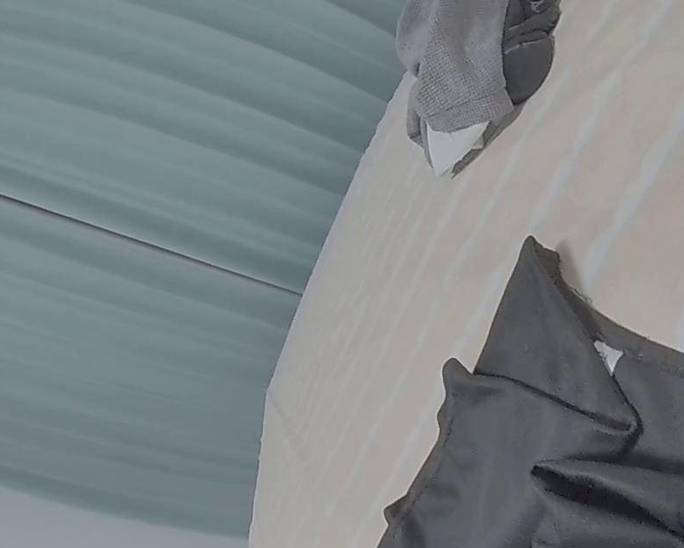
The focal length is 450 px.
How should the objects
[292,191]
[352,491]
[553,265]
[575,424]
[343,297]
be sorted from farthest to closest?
[292,191] → [343,297] → [352,491] → [553,265] → [575,424]

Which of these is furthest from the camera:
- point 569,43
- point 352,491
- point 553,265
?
point 352,491

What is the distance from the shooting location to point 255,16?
4.754ft

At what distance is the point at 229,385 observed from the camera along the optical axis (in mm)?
2034

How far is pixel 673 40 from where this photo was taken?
0.204 metres

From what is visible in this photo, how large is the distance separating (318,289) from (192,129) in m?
0.804

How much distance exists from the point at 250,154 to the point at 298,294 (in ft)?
1.825

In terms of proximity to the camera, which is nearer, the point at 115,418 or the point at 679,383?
the point at 679,383

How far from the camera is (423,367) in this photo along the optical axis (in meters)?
0.365

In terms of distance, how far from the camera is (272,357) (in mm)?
1970

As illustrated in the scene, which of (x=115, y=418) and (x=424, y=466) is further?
(x=115, y=418)

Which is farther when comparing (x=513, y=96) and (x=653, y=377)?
(x=513, y=96)

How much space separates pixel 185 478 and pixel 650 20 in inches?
100.92

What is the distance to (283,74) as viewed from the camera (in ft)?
5.017

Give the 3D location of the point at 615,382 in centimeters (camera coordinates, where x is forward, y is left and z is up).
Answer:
(15.7, -11.0, -4.2)

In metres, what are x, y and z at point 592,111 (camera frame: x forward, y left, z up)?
(0.260, -0.152, 0.112)

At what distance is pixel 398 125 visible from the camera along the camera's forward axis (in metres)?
0.960

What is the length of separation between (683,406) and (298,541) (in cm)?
61.1

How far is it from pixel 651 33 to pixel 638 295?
185mm

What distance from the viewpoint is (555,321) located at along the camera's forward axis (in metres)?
0.206

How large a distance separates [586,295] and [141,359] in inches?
80.41

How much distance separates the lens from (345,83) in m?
1.538

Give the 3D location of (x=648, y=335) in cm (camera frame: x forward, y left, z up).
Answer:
(15.3, -12.3, -2.1)
